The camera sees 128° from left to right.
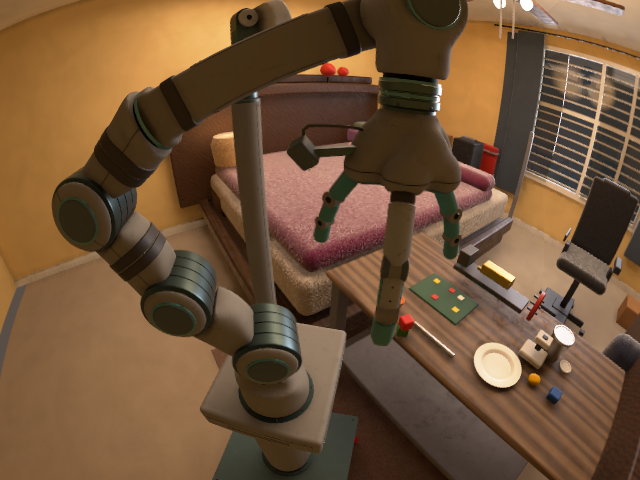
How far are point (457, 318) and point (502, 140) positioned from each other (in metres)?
3.125

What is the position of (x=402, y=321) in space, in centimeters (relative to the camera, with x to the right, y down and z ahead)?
(25.3, 25.0, 82.8)

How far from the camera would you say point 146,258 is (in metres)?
0.318

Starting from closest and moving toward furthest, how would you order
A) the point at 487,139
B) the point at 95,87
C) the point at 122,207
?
the point at 122,207, the point at 95,87, the point at 487,139

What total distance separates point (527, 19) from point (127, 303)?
4918mm

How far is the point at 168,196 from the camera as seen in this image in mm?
2668

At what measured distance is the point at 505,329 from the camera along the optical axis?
854mm

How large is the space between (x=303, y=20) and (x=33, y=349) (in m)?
2.792

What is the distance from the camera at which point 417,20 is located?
6.59 inches

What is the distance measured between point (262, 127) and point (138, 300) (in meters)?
2.030

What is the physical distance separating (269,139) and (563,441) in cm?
315.4

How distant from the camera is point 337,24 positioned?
0.734 feet

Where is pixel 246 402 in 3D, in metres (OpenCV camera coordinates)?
(-0.157, 0.347, 0.528)

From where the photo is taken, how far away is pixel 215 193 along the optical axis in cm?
255.9

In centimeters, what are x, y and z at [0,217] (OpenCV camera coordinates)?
(-322.0, -22.7, 155.6)

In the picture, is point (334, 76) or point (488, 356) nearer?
point (488, 356)

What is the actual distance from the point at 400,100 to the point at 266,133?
9.307ft

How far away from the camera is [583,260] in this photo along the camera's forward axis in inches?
60.14

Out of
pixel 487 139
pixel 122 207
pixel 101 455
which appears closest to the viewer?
pixel 122 207

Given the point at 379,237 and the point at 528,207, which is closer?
the point at 379,237

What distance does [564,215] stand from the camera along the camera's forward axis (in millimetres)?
2565

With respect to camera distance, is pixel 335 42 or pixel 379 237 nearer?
pixel 335 42

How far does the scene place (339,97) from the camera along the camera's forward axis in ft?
9.985
